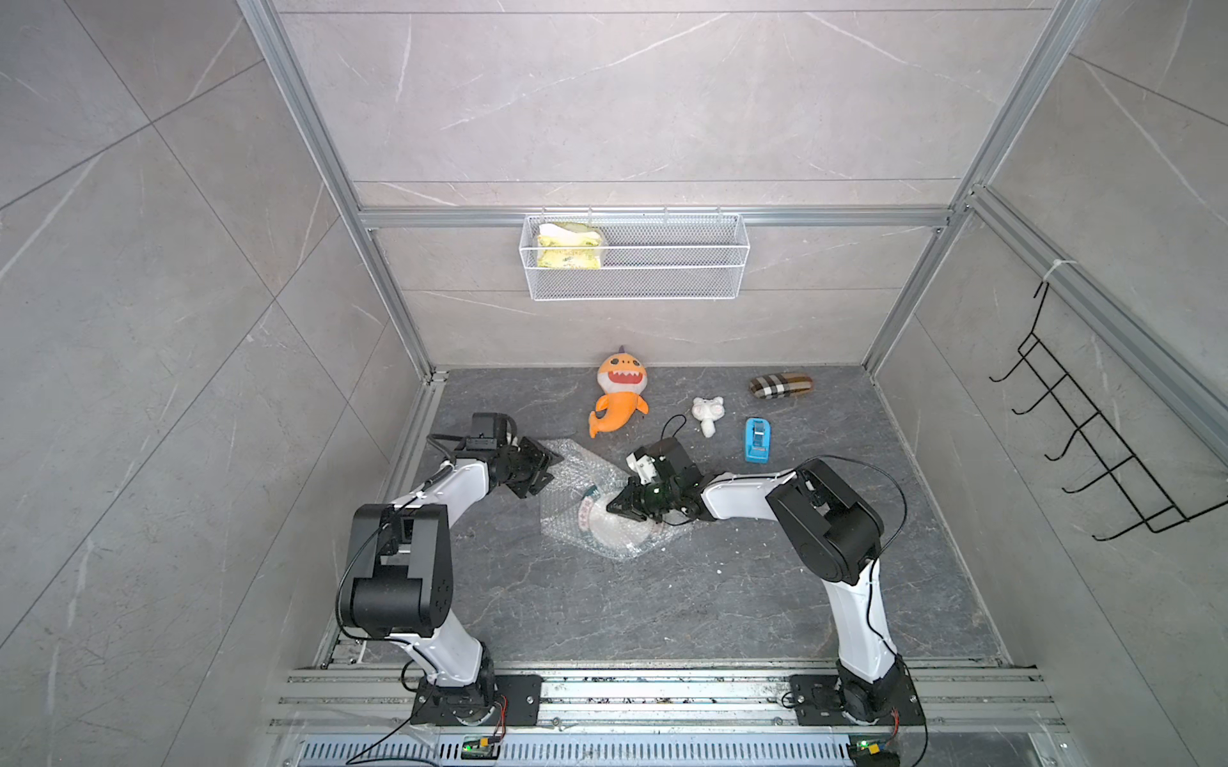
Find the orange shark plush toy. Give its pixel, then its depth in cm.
(621, 375), 110.0 cm
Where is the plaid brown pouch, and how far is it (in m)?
(779, 385), 1.142 m
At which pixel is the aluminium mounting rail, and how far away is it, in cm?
(304, 699), 76.6 cm
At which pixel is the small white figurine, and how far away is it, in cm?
(708, 411), 109.3 cm
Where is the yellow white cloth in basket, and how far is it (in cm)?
(563, 245), 88.8 cm
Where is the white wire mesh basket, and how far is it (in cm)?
(565, 258), 88.2 cm
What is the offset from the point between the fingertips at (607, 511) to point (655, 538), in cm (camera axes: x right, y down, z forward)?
9.5, 4.3, -4.8
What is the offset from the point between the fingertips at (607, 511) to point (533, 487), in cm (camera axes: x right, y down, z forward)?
-13.4, -6.5, -9.8
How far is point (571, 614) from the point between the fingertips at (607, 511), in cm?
20.7
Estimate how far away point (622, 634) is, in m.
0.82
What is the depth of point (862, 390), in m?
1.19
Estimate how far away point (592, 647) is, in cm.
80.6
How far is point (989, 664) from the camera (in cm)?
80.1
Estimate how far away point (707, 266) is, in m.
0.89
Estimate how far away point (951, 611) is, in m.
0.84
